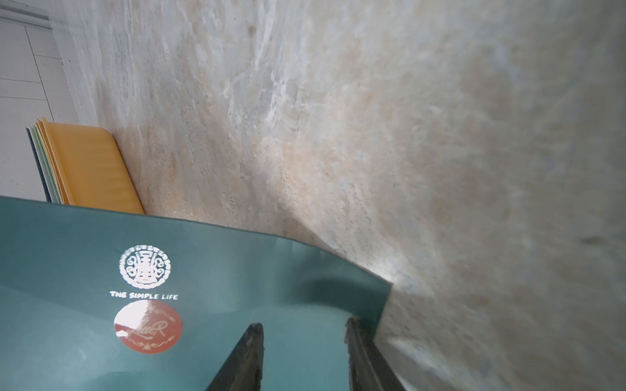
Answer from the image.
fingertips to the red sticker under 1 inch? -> Nope
